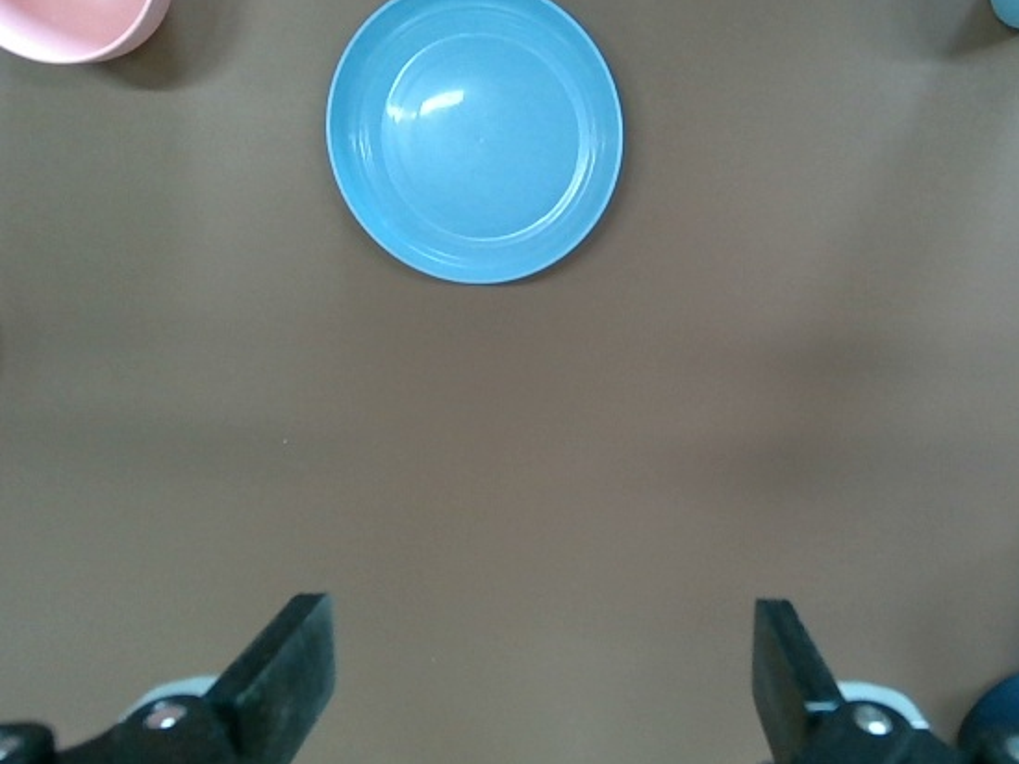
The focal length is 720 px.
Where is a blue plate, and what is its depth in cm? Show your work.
Position in the image: (473, 130)
Opposite edges: (327, 130), (623, 130)
Apparent size = 623 - 327 = 296 px
Physical size ≈ 20.1 cm
Distance from the camera = focal length * physical size / apparent size = 720 * 20.1 / 296 = 48.9 cm
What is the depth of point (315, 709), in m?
0.141
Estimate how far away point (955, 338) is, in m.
0.544
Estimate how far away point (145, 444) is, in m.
0.550
